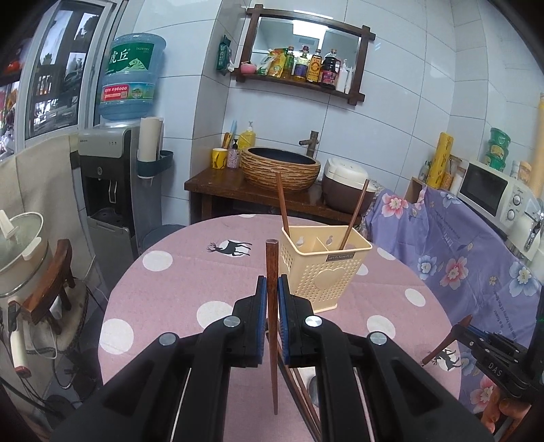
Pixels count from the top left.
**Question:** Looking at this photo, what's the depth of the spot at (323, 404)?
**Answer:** 3.9 centimetres

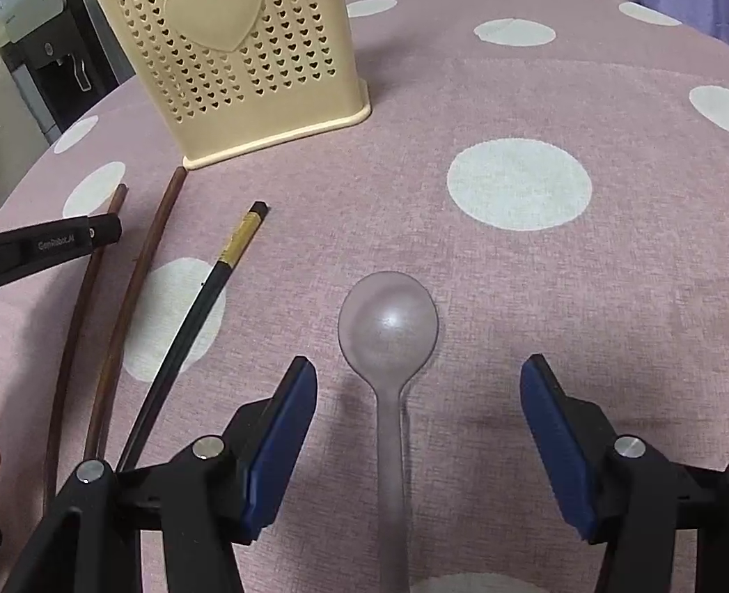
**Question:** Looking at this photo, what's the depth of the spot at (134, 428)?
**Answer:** 15.6 centimetres

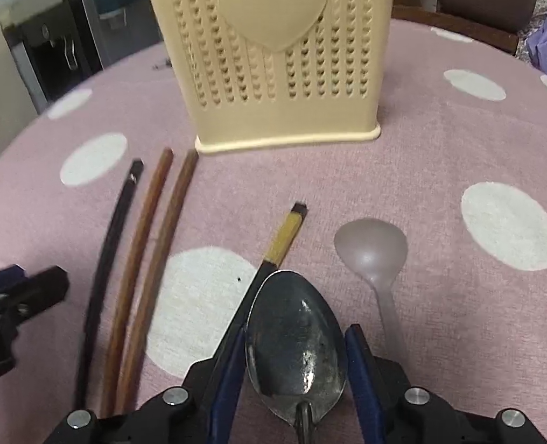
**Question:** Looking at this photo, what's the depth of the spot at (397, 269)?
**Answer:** 15.2 centimetres

